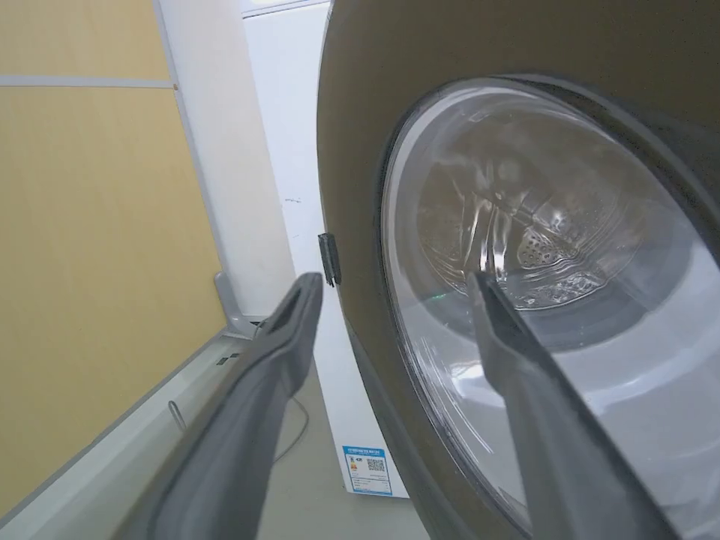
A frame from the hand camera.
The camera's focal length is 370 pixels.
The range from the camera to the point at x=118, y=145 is 33.4 inches.
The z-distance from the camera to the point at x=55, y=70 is 28.1 inches.
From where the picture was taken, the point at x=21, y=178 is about 26.9 inches away.
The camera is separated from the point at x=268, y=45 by 14.9 inches.
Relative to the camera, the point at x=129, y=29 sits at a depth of 33.0 inches.
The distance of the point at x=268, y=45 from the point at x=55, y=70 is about 23.8 inches.
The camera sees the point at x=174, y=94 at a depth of 38.1 inches.
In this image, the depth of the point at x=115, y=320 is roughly 34.0 inches.
